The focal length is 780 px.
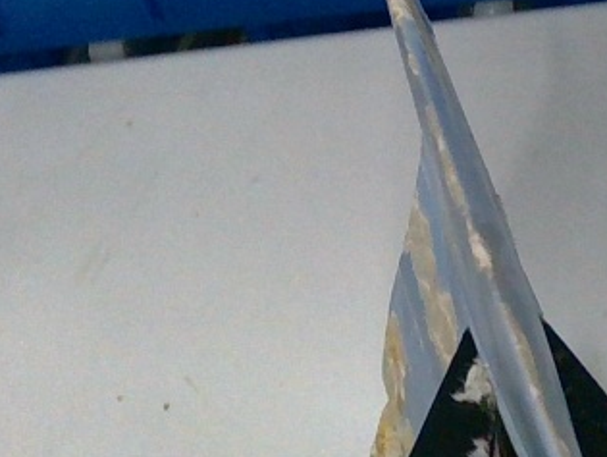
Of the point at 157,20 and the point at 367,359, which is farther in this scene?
the point at 157,20

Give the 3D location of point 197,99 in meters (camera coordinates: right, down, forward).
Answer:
(-0.045, -0.056, 0.346)

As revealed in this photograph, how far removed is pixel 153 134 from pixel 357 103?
0.089 metres

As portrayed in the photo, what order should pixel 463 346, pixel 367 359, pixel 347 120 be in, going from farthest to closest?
pixel 347 120 > pixel 367 359 > pixel 463 346

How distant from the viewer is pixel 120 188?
0.334m

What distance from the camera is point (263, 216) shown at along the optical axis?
1.003ft

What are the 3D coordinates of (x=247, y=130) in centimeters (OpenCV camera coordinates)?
(-2.2, -4.1, 33.0)

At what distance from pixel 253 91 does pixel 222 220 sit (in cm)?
6.3

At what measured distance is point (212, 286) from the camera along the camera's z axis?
297mm

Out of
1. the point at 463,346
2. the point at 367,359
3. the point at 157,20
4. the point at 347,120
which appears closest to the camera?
the point at 463,346

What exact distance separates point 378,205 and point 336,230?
0.060 ft

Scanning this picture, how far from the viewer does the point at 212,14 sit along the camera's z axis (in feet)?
1.410

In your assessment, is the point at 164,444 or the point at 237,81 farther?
the point at 237,81

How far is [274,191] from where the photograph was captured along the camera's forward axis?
1.017ft

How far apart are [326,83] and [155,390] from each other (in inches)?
5.45

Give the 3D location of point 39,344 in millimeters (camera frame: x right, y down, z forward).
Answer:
(-95, 42, 307)

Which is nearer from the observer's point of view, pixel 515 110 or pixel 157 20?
pixel 515 110

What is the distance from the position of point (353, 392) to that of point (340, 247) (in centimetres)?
5.5

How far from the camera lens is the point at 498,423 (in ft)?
0.262

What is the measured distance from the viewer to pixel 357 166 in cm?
30.4

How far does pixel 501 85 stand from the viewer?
0.300m

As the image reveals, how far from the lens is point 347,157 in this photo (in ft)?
1.008

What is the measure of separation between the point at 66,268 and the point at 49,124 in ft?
0.259
